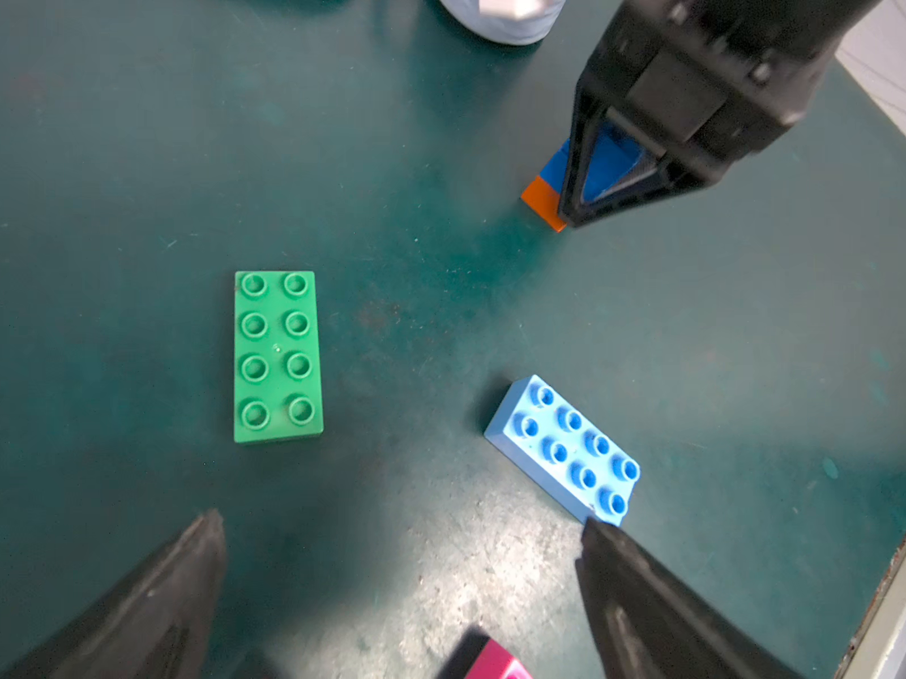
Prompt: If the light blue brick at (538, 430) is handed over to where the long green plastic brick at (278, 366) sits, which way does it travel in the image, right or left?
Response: left

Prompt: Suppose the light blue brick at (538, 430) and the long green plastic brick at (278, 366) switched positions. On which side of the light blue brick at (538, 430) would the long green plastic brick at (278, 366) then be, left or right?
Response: right

